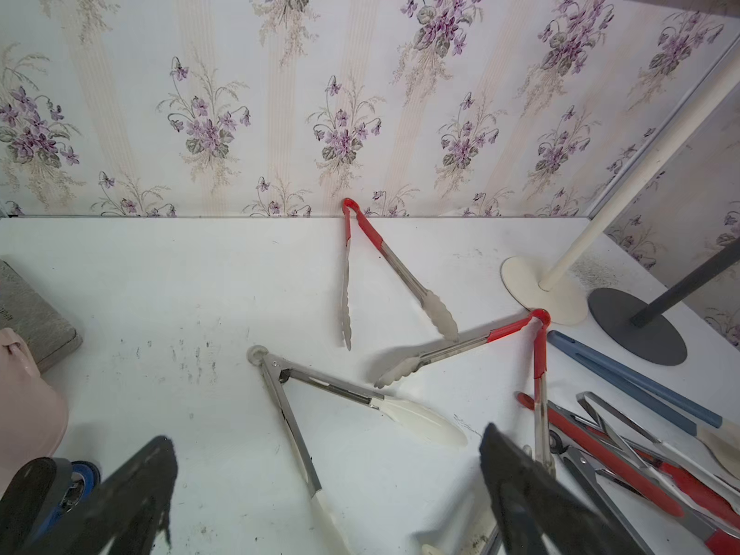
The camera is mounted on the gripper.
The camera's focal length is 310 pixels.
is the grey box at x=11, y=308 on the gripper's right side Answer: No.
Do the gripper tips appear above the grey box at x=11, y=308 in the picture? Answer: No.
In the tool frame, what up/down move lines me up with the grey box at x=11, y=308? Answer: 87 mm down.
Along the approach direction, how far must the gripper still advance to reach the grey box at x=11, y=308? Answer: 210 mm.
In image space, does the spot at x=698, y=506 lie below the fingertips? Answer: Yes.
